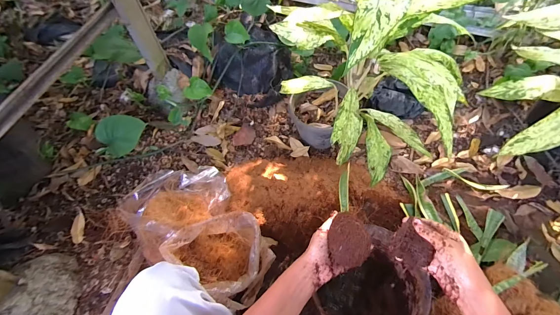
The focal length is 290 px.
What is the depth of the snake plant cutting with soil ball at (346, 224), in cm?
53.9
